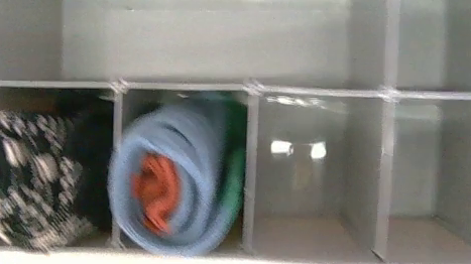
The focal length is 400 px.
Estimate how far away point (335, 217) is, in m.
0.254
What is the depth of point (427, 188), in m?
0.257
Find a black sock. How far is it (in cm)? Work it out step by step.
Pixel: (27, 182)
Edge pixels: (12, 110), (41, 249)
Span in pixels = sqrt((41 - 12)^2 + (249 - 110)^2) = 142 px
Actual span: about 6.1 cm
Distance = focal length * actual span / span in pixels = 400 * 6.1 / 142 = 17.2 cm
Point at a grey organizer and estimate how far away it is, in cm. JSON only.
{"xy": [209, 27], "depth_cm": 25.4}
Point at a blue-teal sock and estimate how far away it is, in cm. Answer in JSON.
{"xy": [179, 187], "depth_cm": 15.9}
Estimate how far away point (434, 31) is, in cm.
25.2
